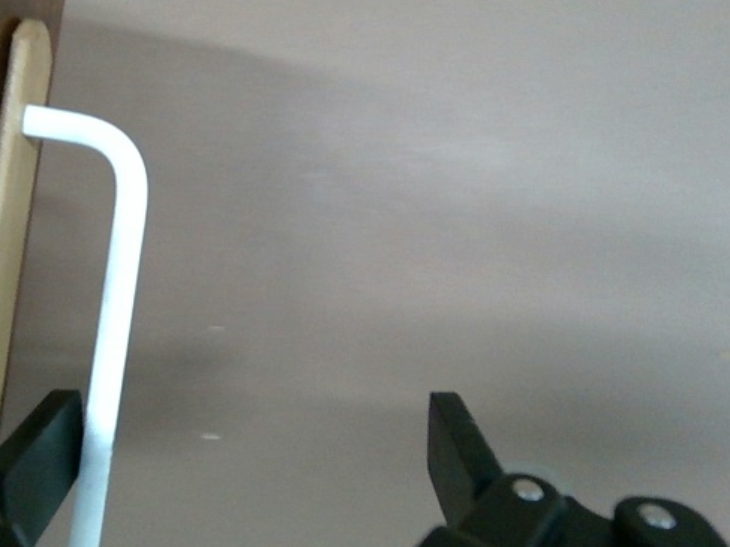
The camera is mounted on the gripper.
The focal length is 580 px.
Prompt: Find the left/right offset of the handle at [117, 288] relative to the tips of the gripper.
Response: Left by 1.1 inches.

